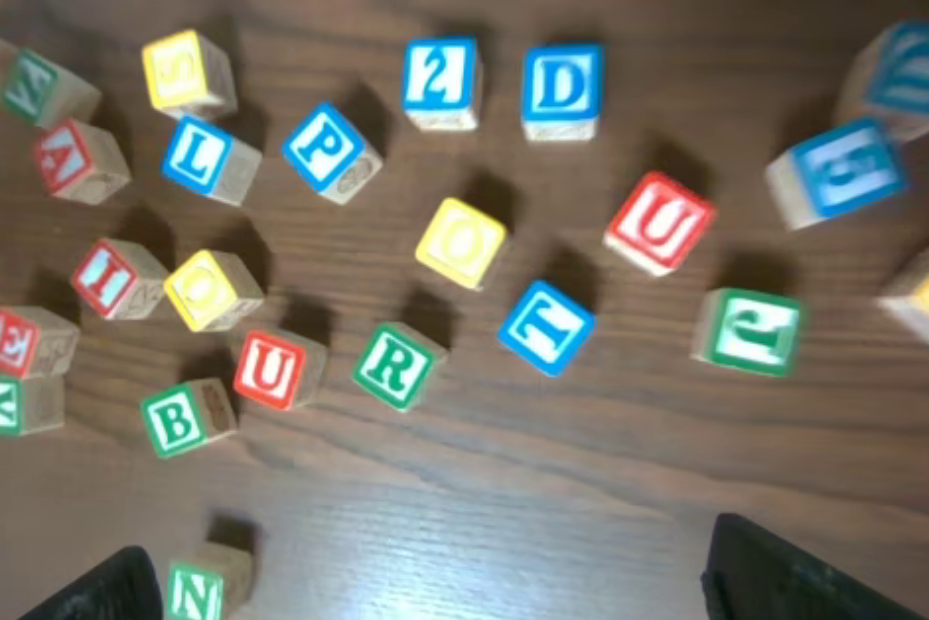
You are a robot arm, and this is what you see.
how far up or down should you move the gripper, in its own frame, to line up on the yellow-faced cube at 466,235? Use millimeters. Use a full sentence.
In tool coordinates, the vertical delta from the gripper's pointing axis to the yellow-faced cube at 466,235 is 3 mm up.

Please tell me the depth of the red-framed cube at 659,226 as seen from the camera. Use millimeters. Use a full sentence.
The range from the camera to the red-framed cube at 659,226 is 253 mm.

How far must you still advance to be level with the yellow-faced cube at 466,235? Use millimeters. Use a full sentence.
The fingertips would draw even with the yellow-faced cube at 466,235 after a forward move of 195 mm.

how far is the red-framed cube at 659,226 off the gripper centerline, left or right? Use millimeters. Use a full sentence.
In the left-right direction, the red-framed cube at 659,226 is displaced from the claw by 96 mm right.

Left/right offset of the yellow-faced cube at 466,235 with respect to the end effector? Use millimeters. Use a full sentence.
I need to move sideways to line up with the yellow-faced cube at 466,235, and the move is 21 mm right.

